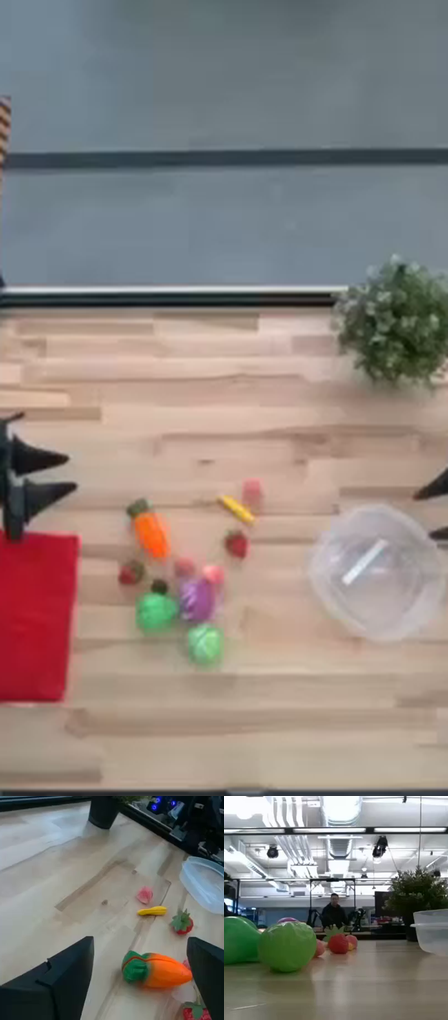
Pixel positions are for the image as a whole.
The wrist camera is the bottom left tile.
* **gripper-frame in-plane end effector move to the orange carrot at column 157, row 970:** Right 29 millimetres, then down 87 millimetres.
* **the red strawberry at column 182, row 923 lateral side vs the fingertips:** Right.
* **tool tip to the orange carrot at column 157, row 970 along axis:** 94 millimetres.
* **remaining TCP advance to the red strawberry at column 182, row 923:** 210 millimetres.
